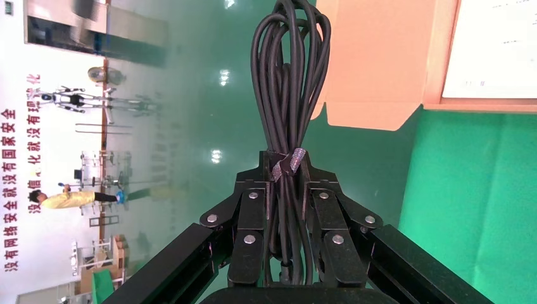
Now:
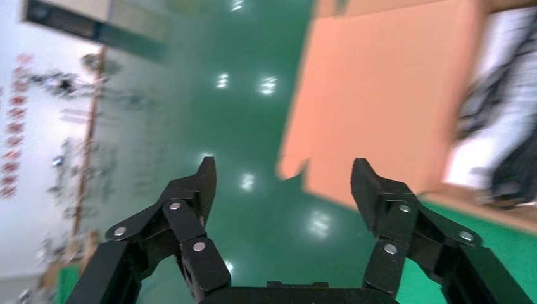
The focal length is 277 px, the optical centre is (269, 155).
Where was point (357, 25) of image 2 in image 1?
out of view
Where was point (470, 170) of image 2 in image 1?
[460, 82]
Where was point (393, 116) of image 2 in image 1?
[394, 50]
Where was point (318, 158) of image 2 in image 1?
[336, 99]
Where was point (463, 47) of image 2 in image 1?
out of view
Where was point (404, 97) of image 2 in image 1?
[401, 33]
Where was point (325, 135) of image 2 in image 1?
[340, 80]
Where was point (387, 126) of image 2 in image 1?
[391, 60]
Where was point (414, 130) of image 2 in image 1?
[412, 57]
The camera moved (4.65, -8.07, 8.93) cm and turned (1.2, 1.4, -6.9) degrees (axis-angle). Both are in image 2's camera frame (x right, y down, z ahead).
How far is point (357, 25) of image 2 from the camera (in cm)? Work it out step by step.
In image 1: out of view, so can't triangulate
Estimated depth: about 39.4 cm
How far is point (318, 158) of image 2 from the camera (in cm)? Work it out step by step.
In image 1: (336, 99)
Lens distortion: small
Corrected for the turn = (336, 99) rotated by (-1.2, -1.4, 6.9) degrees = (334, 113)
Disparity in y = 113 - 158 = -45 px
Pixels from centre = 113 - 155 = -42 px
Depth = (focal length * move down - pixels from centre * move ahead) / disparity = (277 * (-8.07) - (-42) * 8.93) / (-45) = (-2235.39 - (-375.06)) / (-45) = -1860.33 / (-45) = 41.3 cm
